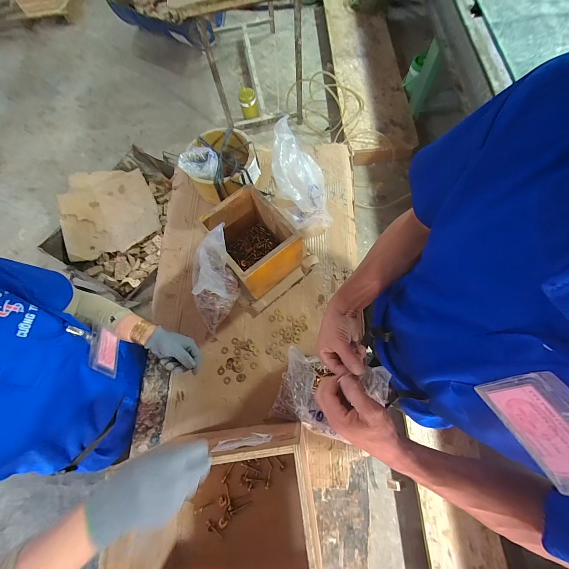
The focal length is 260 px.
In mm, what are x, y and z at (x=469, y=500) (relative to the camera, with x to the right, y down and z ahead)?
(233, 271, 325)

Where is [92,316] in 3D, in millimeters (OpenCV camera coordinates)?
(-432, 73, 583)

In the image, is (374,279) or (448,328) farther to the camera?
(374,279)

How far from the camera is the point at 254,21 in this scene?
74.50 inches

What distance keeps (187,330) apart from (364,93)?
6.415 ft

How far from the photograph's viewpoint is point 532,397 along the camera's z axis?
8.70 inches

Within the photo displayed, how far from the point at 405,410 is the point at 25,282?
0.79m

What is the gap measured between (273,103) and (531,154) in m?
2.09

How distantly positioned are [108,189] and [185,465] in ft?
5.55

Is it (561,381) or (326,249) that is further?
(326,249)

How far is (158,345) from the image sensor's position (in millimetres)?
561

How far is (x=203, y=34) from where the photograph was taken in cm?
125.7

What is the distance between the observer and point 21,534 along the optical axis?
1284 mm

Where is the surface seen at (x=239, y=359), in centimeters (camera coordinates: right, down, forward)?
(-12.1, 20.1, 69.1)

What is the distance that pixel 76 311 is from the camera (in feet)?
1.89

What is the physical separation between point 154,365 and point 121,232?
3.480 ft

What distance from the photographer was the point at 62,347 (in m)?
0.46

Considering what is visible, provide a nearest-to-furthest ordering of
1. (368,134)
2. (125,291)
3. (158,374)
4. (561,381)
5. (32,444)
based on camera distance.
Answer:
(561,381) < (32,444) < (158,374) < (125,291) < (368,134)

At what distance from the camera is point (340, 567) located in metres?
0.54

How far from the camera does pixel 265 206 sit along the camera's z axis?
64.7cm

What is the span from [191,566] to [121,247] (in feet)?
4.74

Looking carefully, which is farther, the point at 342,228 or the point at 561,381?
the point at 342,228

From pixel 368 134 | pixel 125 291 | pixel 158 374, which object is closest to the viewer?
pixel 158 374
